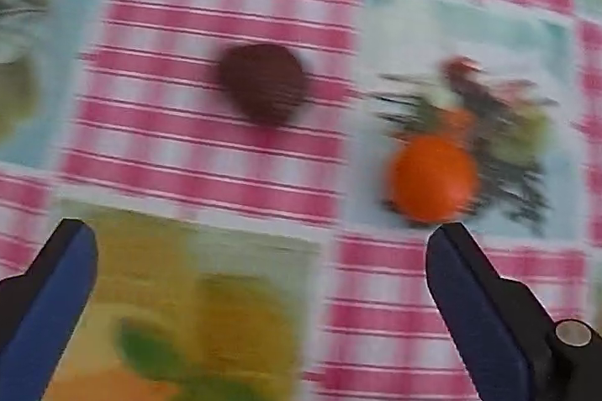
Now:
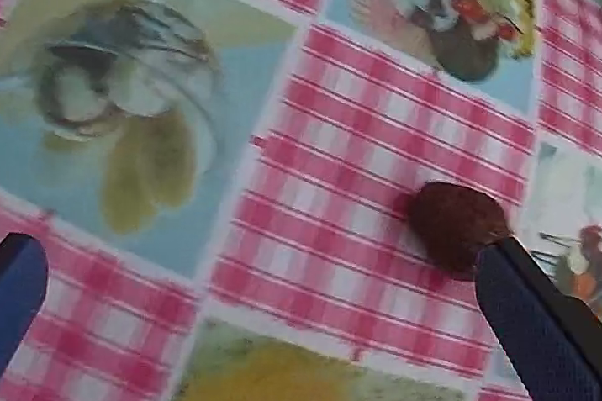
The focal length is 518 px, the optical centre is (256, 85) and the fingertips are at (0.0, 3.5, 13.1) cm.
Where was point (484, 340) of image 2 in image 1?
[329, 187]
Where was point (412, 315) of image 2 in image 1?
[243, 172]
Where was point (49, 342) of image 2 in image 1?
out of view
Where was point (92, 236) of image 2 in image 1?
out of view
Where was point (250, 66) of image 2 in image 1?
[77, 4]
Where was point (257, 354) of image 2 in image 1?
[103, 222]
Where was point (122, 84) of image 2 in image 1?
out of view
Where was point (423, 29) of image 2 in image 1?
out of view
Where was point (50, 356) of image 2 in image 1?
out of view
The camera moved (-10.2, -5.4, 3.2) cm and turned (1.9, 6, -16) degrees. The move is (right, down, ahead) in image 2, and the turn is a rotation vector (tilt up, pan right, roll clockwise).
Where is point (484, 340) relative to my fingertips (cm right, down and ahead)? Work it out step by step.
In image 1: (329, 187)
Lens distortion: too large to triangulate
Estimated depth ≈ 18.5 cm
Right of the camera ≈ 9.7 cm
Down from the camera ≈ 10.8 cm
Offset = (right, down, depth) - fingertips = (9.7, 10.8, 18.5) - (0.0, 3.5, 13.1) = (9.7, 7.3, 5.4) cm
Between the fingers? no
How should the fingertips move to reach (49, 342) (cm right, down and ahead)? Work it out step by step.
In image 1: out of view, so can't triangulate
Estimated depth ≈ 15.2 cm
Right of the camera ≈ -7.1 cm
Down from the camera ≈ 8.9 cm
Offset = (right, down, depth) - fingertips = (-7.1, 8.9, 15.2) - (0.0, 3.5, 13.1) = (-7.1, 5.4, 2.1) cm
Between the fingers? no
